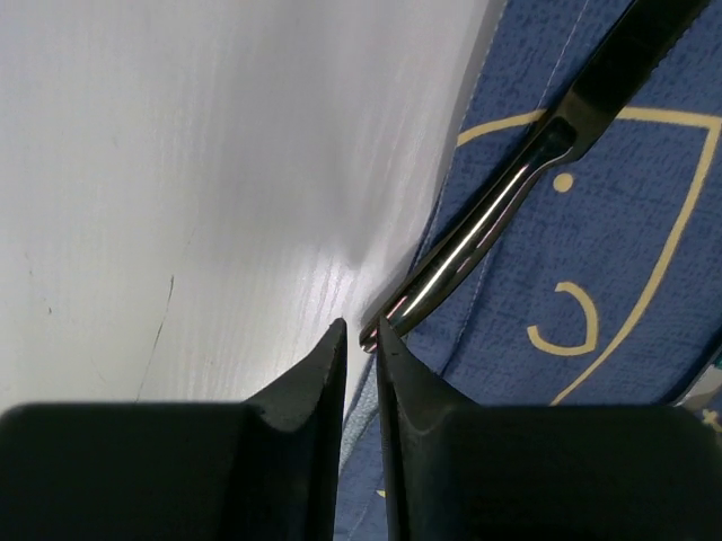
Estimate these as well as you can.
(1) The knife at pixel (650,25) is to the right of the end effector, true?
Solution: Yes.
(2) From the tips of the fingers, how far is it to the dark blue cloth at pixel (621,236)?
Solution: 9.8 cm.
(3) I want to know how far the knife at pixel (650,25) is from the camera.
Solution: 12.4 cm.
